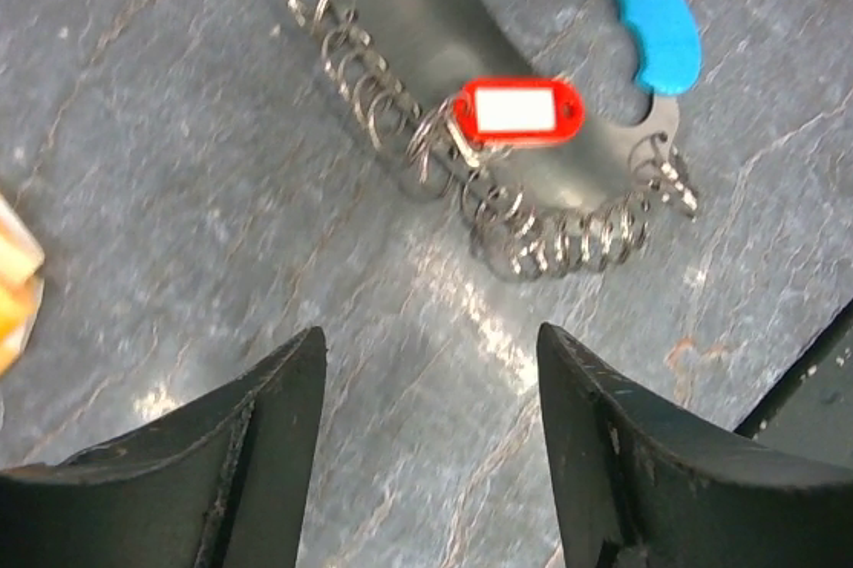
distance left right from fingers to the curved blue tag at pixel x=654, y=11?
Something like 0.085 metres right.
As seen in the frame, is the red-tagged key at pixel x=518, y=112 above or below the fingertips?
In the frame, the red-tagged key at pixel x=518, y=112 is above the fingertips.
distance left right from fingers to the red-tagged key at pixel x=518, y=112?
Something like 0.030 metres right.
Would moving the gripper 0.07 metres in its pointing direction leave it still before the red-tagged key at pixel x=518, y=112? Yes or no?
yes
